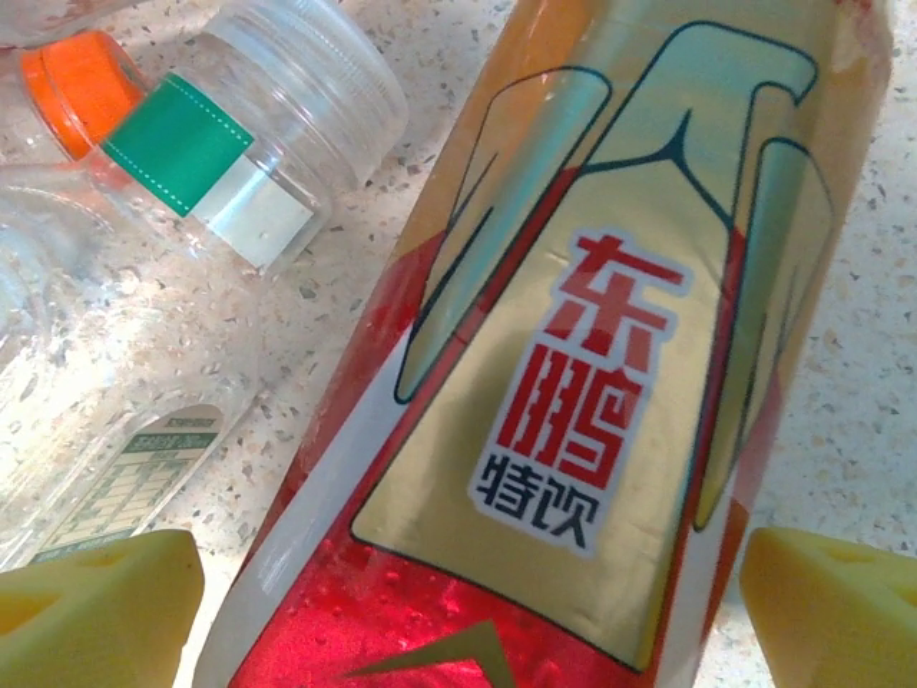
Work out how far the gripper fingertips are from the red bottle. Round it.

approximately 4 centimetres

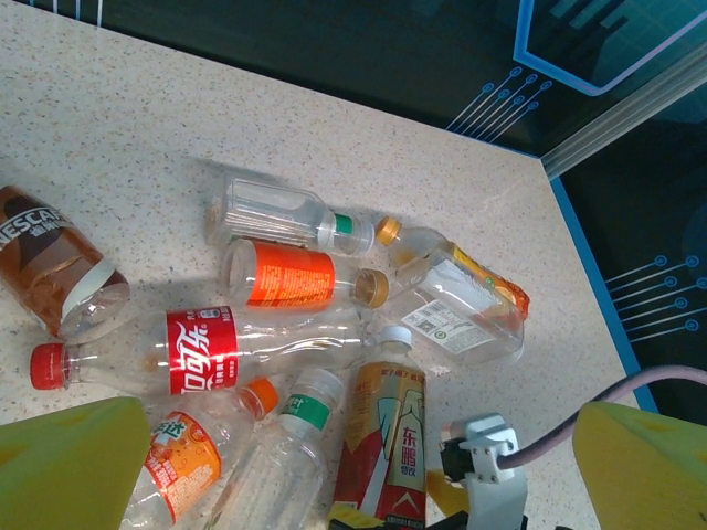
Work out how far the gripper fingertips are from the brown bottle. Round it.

approximately 26 centimetres

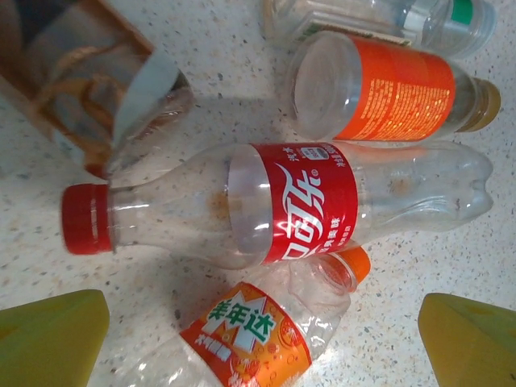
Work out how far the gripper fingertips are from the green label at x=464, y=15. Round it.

approximately 23 centimetres

